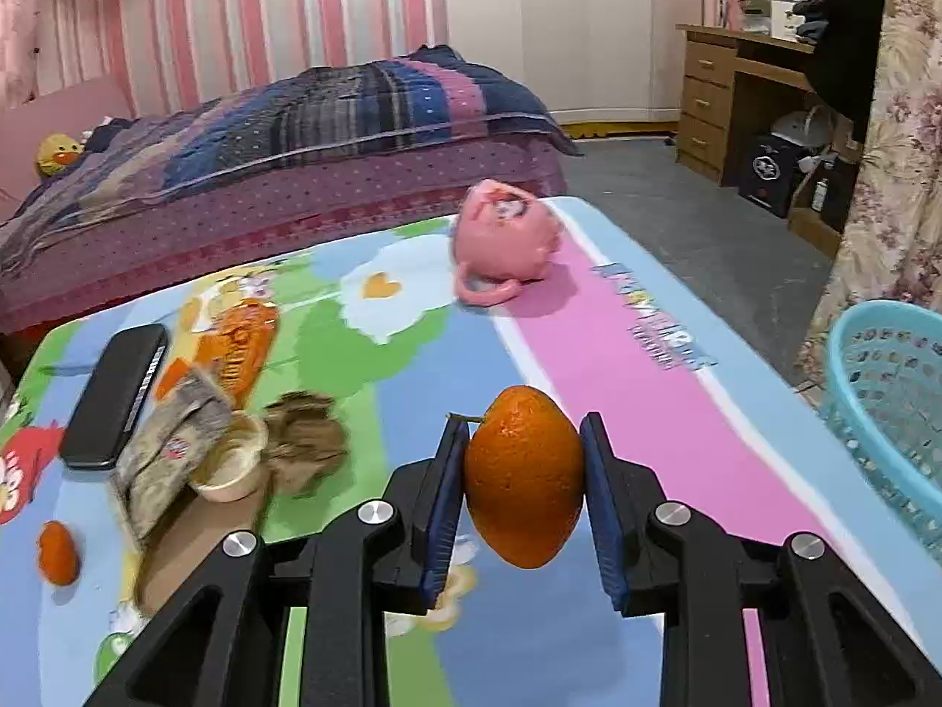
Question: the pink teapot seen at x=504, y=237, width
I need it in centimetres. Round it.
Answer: My estimate is 8 cm.

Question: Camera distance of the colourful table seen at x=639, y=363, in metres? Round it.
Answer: The camera is 0.30 m from the colourful table seen at x=639, y=363.

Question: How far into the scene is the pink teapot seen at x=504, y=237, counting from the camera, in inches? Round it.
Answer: Roughly 13 in.

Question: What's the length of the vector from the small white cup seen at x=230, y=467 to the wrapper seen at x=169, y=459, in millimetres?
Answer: Around 41 mm, point to point.

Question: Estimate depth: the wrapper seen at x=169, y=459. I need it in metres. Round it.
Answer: Depth: 0.20 m.

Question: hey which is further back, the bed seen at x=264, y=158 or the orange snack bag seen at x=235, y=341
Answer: My answer is the bed.

